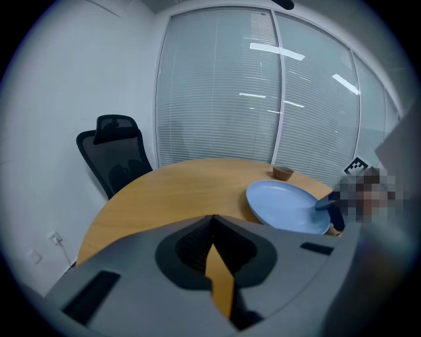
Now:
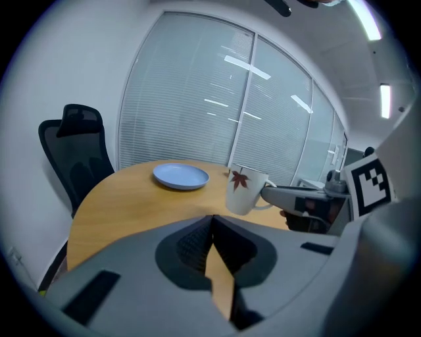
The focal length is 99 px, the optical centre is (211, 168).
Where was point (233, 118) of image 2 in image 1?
[274, 108]
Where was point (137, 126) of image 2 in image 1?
[173, 128]
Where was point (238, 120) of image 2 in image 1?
[279, 111]
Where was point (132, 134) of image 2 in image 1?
[169, 136]
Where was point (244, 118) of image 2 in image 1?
[286, 108]
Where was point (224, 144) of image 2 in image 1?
[265, 139]
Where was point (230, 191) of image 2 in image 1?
moved
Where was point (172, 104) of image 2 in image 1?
[204, 102]
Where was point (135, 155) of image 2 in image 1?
[173, 155]
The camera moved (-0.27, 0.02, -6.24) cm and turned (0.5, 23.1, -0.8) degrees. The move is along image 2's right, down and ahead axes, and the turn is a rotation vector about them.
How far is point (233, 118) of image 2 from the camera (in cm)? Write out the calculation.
Match in image 1: (274, 108)
Lens distortion: too large to triangulate
Estimated depth ≈ 82.5 cm
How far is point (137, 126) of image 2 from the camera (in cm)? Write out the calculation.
Match in image 1: (173, 128)
Lens distortion: too large to triangulate
Estimated depth ≈ 68.9 cm
